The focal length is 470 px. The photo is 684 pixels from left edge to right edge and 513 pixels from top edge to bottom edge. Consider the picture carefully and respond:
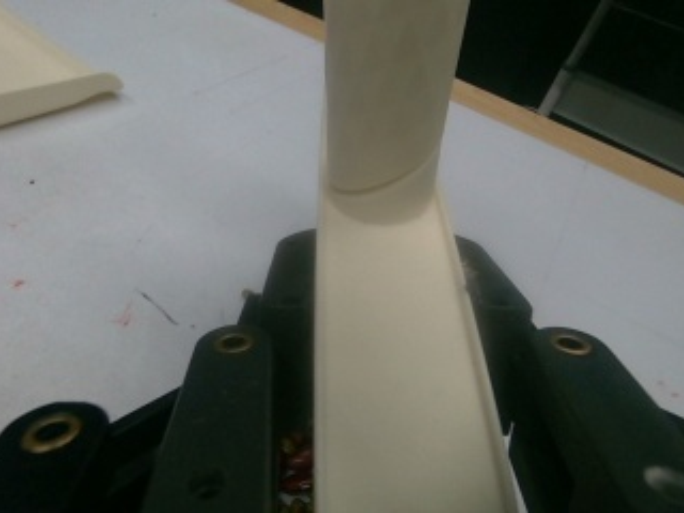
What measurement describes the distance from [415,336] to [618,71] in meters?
1.634

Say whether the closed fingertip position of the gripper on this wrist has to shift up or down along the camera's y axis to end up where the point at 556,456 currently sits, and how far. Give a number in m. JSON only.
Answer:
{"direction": "down", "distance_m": 0.020}

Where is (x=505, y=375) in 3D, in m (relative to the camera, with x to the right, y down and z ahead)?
(0.028, 0.020, 0.078)

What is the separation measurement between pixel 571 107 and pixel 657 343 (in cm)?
149.3

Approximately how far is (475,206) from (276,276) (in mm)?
211

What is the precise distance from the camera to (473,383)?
72 millimetres

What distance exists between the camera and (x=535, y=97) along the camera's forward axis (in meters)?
1.571

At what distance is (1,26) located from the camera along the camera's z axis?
0.305m

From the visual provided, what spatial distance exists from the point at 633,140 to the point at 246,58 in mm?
1497

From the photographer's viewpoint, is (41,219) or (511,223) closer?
(41,219)

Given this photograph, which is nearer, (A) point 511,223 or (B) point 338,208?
(B) point 338,208

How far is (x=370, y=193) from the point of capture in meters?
0.098

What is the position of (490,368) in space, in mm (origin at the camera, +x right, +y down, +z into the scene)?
(25, 19, 79)

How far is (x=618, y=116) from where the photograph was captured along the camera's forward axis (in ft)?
4.733

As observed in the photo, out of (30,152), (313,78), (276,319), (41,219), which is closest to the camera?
(276,319)

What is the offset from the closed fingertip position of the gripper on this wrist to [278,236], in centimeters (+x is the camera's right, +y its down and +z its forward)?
(-3.8, -1.6, 11.1)

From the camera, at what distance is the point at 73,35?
0.321 meters

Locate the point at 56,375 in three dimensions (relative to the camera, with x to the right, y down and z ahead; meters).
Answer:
(-0.096, 0.040, 0.154)

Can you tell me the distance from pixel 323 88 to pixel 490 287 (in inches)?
11.49

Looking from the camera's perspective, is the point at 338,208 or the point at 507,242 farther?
the point at 507,242

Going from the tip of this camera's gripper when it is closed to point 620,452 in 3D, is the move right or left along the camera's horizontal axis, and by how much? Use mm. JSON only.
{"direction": "right", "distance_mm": 23}

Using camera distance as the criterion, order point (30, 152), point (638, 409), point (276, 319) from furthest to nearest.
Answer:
point (30, 152)
point (276, 319)
point (638, 409)

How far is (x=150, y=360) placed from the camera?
16.5 cm

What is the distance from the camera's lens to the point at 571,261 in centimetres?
25.8

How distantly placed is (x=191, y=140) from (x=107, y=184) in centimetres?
5.8

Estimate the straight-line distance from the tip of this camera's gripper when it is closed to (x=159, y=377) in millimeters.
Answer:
94

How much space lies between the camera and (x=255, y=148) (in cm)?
27.1
